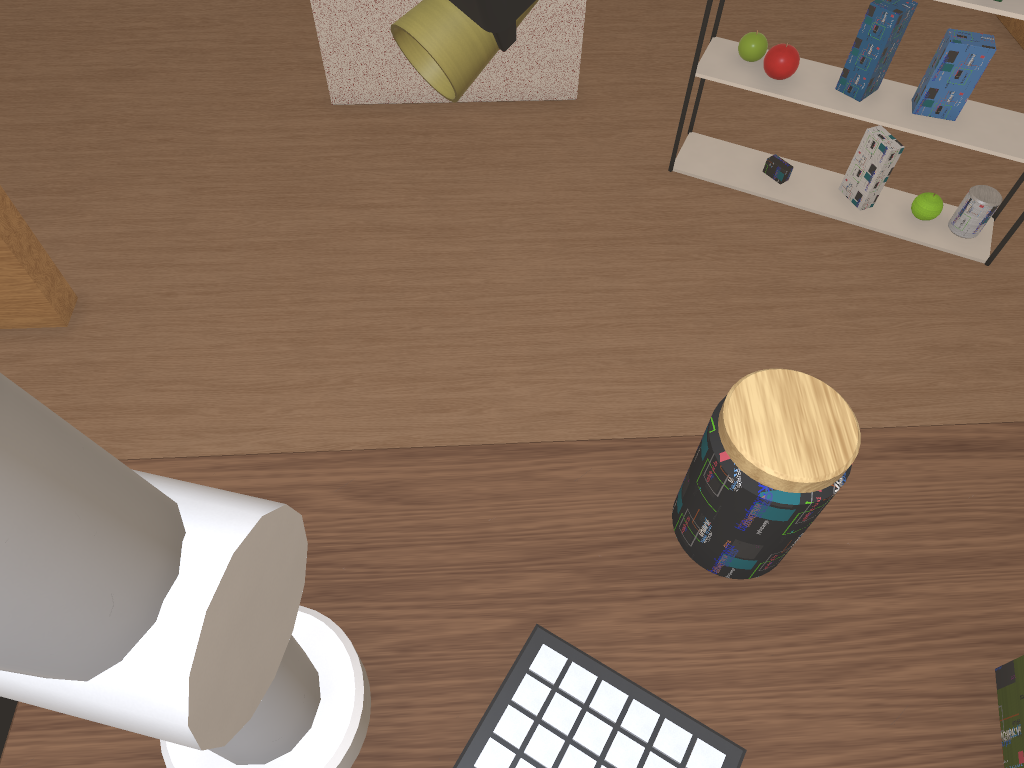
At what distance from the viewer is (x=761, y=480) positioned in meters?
0.371

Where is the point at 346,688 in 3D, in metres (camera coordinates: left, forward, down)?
(0.087, 0.391, 0.161)

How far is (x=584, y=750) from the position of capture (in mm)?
394

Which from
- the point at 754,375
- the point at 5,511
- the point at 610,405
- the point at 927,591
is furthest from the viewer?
the point at 610,405

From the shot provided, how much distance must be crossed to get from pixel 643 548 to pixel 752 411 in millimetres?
137

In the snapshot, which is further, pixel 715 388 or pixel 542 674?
pixel 715 388

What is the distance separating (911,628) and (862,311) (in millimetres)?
1390

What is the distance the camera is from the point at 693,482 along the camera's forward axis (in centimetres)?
42.9

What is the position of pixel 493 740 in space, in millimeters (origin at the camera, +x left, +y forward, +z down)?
(10, 394, 189)

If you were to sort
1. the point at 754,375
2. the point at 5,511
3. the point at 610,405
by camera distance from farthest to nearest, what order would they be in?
the point at 610,405, the point at 754,375, the point at 5,511

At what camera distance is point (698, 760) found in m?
0.389

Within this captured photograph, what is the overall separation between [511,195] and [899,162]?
3.457 feet

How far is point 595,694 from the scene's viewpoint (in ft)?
1.337

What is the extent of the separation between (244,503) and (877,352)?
1635mm

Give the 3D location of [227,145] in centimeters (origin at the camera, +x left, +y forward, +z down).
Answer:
(76.4, 199.1, -64.0)

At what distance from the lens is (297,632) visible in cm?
40.8

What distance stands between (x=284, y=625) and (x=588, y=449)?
11.08 inches

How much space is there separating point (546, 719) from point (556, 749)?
0.015 metres

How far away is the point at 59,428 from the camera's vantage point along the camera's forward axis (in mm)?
174

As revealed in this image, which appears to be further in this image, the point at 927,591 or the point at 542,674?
the point at 927,591

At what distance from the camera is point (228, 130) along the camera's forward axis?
202.8 cm

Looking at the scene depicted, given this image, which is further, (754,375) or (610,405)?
(610,405)

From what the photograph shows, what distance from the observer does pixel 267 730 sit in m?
0.334
